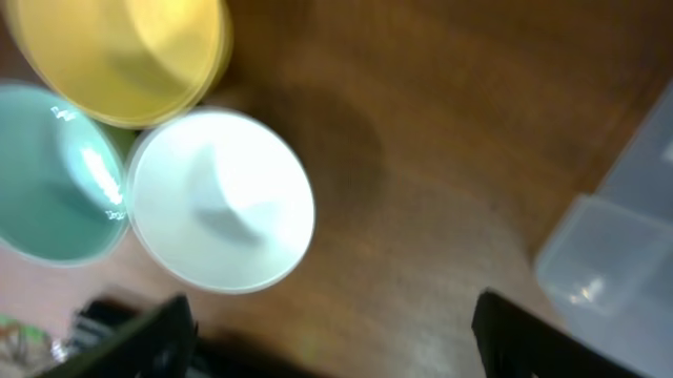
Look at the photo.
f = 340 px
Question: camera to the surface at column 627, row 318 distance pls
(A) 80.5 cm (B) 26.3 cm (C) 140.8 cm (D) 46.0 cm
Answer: B

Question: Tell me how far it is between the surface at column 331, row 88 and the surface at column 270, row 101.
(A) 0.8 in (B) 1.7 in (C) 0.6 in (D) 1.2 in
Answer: B

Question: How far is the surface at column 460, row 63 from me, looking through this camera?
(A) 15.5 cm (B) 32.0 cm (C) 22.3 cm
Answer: C

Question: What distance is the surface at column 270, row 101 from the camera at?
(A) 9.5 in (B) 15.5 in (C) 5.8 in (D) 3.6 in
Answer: A

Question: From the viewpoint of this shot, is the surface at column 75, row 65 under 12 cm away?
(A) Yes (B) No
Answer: B

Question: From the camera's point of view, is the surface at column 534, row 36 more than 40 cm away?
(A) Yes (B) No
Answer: B

